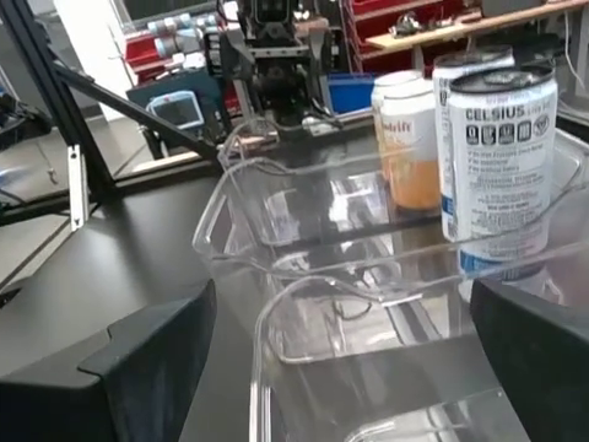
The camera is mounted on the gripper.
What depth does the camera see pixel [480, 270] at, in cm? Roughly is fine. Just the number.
26

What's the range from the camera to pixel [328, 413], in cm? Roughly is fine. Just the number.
25

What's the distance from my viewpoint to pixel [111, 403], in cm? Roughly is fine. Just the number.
6

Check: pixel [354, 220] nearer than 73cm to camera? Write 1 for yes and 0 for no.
1

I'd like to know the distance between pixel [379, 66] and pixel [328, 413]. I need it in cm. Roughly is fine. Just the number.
311

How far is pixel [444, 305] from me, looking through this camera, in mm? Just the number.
304

